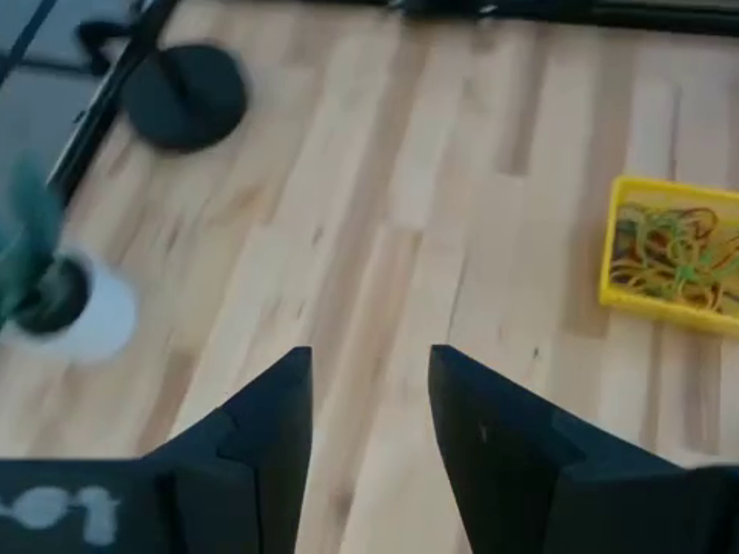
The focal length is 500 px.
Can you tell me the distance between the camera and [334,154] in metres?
0.547

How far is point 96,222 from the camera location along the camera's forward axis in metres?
0.536

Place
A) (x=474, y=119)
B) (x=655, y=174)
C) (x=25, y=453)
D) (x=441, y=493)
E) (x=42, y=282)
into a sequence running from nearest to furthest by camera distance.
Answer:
1. (x=42, y=282)
2. (x=441, y=493)
3. (x=25, y=453)
4. (x=655, y=174)
5. (x=474, y=119)

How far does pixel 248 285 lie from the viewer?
0.494m

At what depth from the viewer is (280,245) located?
0.508 meters

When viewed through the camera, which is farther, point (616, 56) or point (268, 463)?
point (616, 56)

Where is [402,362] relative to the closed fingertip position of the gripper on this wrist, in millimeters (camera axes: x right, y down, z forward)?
(28, 57, 344)

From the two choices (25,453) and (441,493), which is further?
(25,453)

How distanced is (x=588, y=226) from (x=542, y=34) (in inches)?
9.87

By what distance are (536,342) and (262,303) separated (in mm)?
257

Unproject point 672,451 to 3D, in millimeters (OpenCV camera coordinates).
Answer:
(239, 139, 411)

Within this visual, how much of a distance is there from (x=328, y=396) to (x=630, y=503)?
0.410 meters

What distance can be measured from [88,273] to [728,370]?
0.557 metres

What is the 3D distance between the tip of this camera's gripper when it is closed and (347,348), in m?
0.356

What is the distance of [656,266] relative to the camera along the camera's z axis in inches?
17.92

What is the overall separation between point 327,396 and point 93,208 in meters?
0.347

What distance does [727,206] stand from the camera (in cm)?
43.4

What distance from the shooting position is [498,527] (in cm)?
7.6

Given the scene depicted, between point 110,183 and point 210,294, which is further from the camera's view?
point 110,183

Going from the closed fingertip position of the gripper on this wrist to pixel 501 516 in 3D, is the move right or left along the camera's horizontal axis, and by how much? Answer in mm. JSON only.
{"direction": "right", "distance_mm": 18}

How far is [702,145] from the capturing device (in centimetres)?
51.6

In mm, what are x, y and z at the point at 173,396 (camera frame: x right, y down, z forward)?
(-186, 113, 455)

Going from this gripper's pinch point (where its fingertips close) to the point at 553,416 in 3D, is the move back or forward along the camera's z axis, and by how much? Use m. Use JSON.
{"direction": "back", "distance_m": 0.035}

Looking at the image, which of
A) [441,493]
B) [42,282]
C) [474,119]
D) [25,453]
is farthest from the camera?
[474,119]

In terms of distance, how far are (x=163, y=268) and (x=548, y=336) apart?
382 millimetres

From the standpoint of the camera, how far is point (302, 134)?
22.09 inches

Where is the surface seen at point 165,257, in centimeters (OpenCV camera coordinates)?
(-21.7, -2.0, 51.2)
